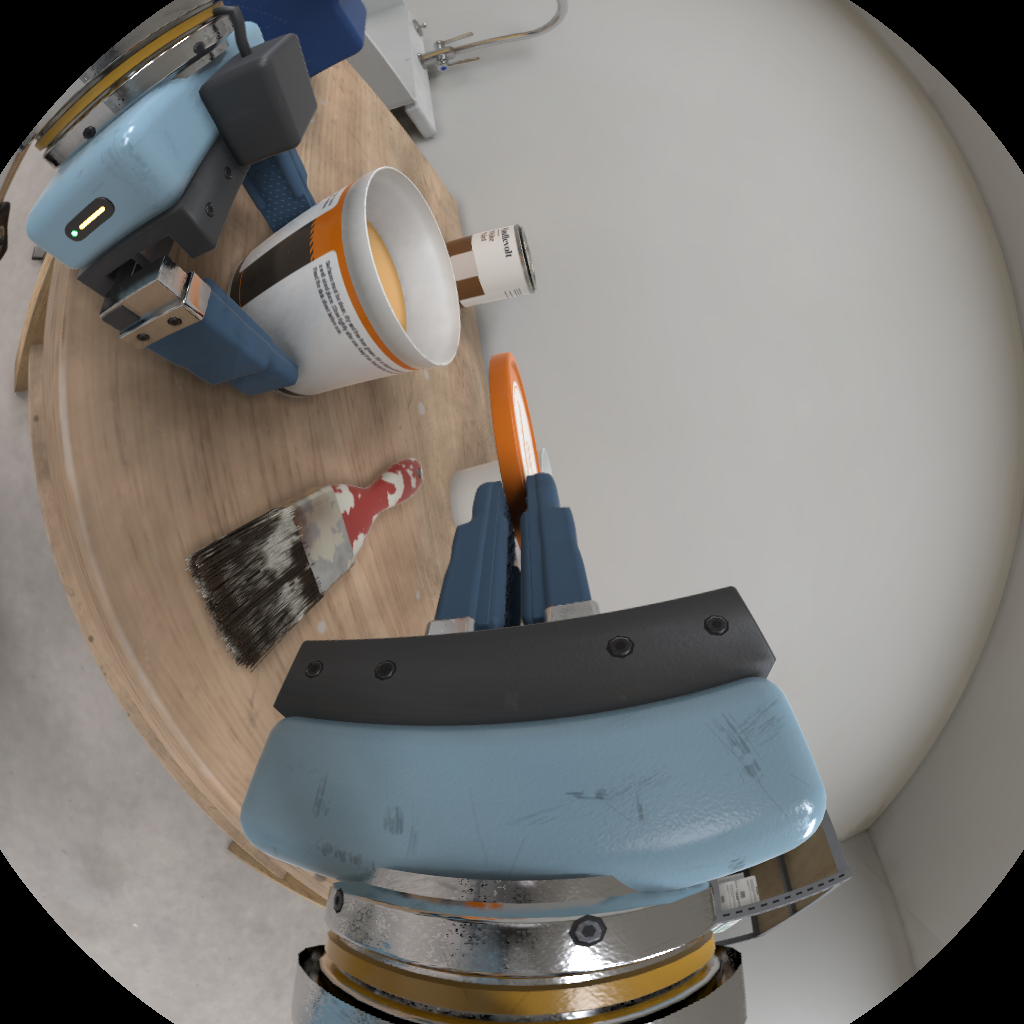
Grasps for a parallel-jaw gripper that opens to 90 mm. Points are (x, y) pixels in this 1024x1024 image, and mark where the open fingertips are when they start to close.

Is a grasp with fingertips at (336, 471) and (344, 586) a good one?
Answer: Yes

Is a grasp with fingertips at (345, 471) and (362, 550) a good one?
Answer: Yes

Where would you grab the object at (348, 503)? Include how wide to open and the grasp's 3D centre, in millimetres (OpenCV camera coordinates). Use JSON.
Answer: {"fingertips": [[326, 466], [357, 565]], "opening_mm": 65, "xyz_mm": [-104, 3, 209]}

